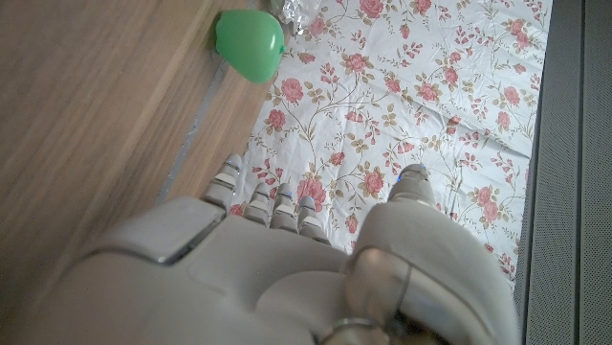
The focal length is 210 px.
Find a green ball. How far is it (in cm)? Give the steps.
Location: (250, 42)
Edges: (215, 46), (284, 46)
Apparent span = 284 - 215 = 69 px
Physical span ≈ 7.7 cm
Depth = focal length * physical span / apparent span = 210 * 7.7 / 69 = 23.4 cm
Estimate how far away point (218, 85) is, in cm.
28.8
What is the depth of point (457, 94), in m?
0.68
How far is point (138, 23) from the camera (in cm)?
14.6
